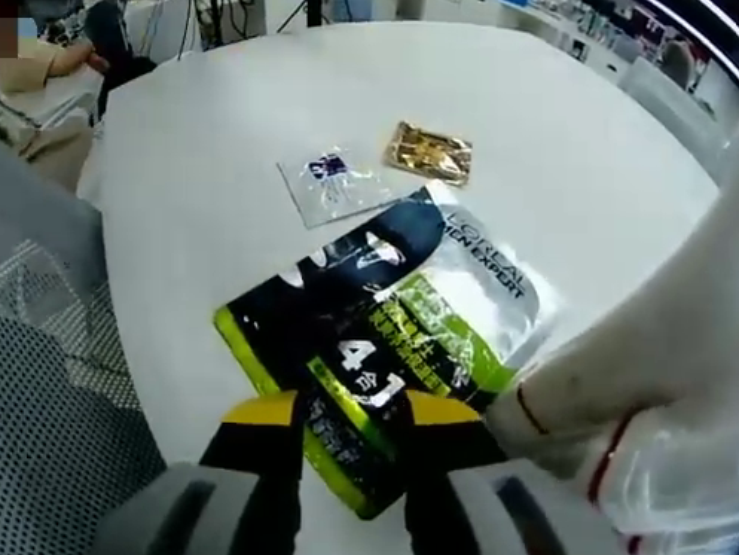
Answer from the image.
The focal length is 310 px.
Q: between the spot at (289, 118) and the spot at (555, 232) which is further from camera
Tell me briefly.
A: the spot at (289, 118)
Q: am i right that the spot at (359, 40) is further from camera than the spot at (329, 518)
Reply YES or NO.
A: YES.
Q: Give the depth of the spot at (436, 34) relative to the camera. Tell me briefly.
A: Estimated at 435 millimeters.
